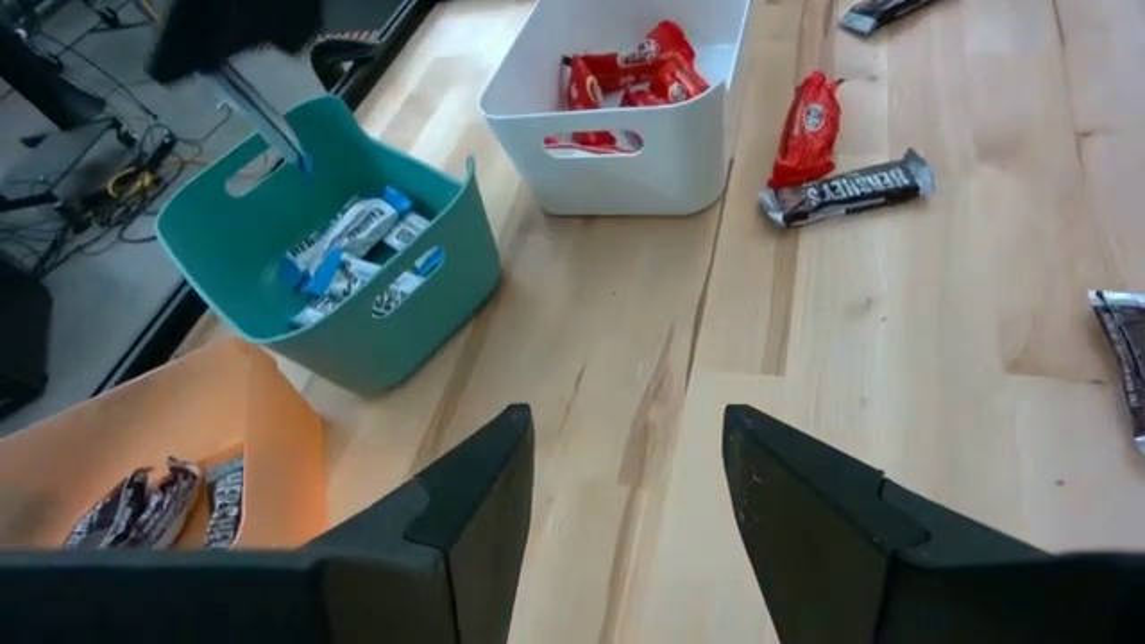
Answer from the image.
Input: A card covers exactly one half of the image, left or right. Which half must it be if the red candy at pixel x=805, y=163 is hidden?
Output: right
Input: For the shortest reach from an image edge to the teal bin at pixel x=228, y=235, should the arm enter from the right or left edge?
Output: left
